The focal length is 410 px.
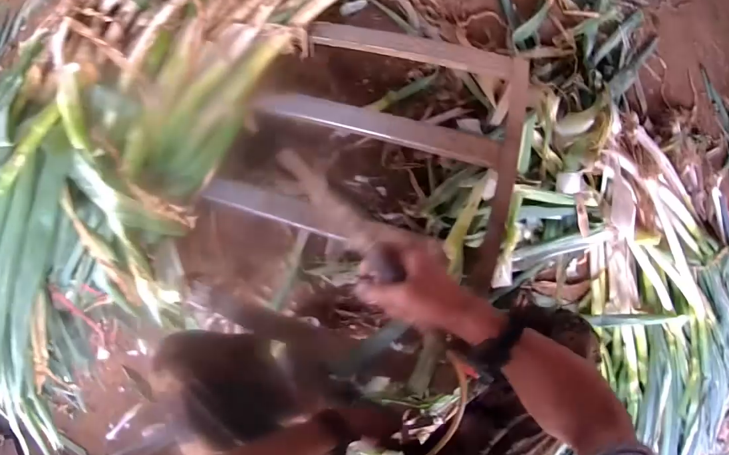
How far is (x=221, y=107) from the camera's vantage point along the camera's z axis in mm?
576

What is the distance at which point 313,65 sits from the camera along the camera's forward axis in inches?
35.56

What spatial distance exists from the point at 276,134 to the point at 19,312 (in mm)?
662

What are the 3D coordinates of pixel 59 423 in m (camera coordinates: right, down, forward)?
(-0.800, 0.626, 0.831)

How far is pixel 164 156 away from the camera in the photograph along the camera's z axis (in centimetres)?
53.7

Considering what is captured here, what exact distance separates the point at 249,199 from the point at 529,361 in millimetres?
489

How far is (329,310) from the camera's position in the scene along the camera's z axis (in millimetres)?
878

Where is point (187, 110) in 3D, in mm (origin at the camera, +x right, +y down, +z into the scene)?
(-262, -172, 548)

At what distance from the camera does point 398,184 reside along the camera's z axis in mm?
940

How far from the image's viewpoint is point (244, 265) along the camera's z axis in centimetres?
89.9

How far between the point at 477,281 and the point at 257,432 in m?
0.368

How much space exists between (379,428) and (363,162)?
60.4cm

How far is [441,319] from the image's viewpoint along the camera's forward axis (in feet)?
1.297

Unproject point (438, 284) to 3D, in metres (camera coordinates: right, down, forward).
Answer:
(0.074, 0.057, 0.398)

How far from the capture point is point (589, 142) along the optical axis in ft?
2.620

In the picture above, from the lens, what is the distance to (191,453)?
1.440 ft

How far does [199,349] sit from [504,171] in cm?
48.7
